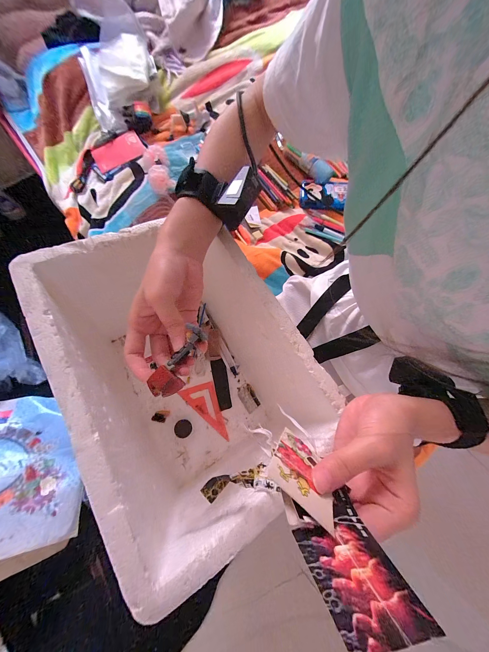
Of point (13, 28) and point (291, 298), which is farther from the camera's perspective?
point (13, 28)

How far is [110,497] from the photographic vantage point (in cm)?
16.8

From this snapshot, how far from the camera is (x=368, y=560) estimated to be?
115 millimetres

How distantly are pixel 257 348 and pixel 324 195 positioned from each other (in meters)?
0.581

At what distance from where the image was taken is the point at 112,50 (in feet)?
2.238

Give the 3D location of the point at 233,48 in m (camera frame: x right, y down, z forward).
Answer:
(-0.045, -1.104, 0.872)

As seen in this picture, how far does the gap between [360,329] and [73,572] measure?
131.1cm

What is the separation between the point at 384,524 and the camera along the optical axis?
5.60 inches

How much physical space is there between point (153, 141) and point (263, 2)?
0.883 meters

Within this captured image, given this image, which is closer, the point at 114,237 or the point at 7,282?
the point at 114,237

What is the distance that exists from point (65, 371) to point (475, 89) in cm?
35.0

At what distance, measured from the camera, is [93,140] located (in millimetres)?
703

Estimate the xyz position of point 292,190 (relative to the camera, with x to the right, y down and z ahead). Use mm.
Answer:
(154, -437, 706)

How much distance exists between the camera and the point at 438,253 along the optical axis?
0.615ft

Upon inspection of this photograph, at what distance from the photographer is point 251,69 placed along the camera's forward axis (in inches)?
33.21

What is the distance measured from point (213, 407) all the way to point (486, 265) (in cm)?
40.5

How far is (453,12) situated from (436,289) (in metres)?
0.177

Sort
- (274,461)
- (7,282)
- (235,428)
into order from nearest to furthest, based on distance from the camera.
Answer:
(274,461)
(235,428)
(7,282)

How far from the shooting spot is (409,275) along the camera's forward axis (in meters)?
0.223

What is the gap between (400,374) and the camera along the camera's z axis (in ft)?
0.850

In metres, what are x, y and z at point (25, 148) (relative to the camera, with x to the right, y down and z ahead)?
(-0.800, -0.651, 0.803)

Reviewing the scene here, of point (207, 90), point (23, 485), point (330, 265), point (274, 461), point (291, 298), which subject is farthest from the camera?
point (207, 90)

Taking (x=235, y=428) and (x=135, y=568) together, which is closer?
(x=135, y=568)
